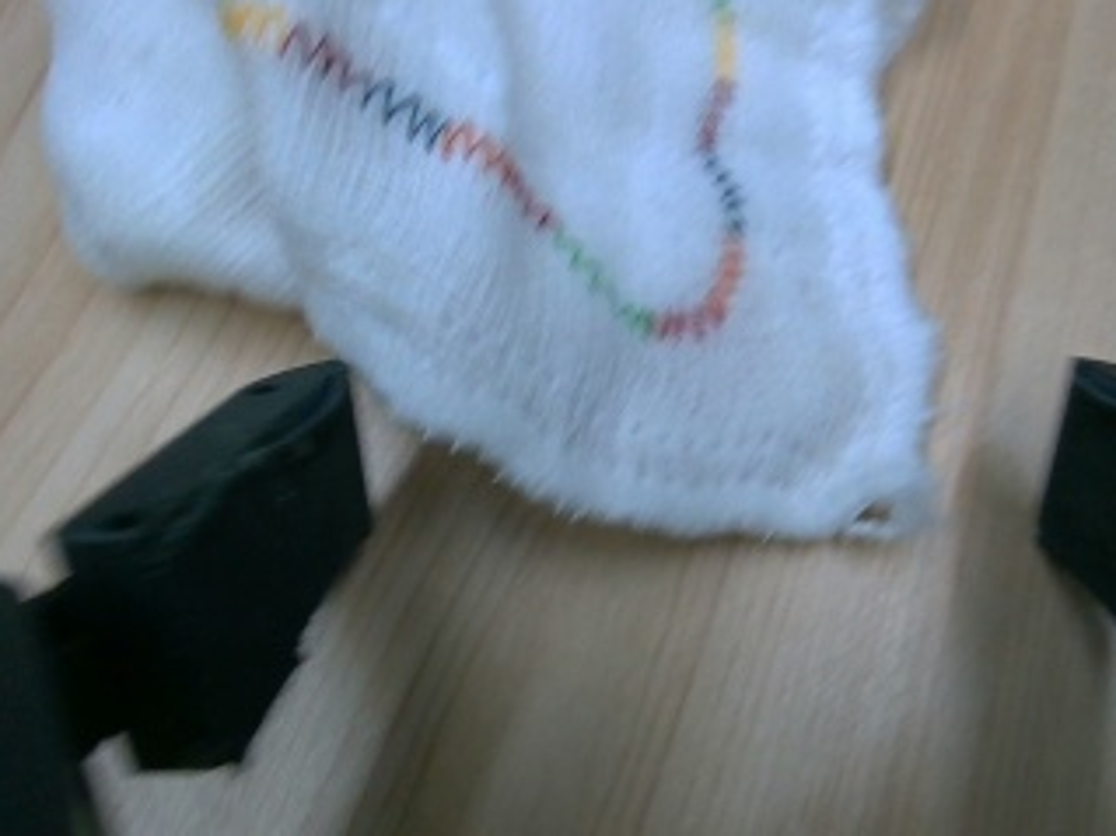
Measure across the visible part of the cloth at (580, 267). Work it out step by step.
Real size ≈ 11.8 cm
Edges: (89, 267), (904, 267)
Size in the image = 904 - 89 = 815 px
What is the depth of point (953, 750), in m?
0.087
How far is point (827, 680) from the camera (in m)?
0.091
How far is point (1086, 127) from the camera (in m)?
0.125
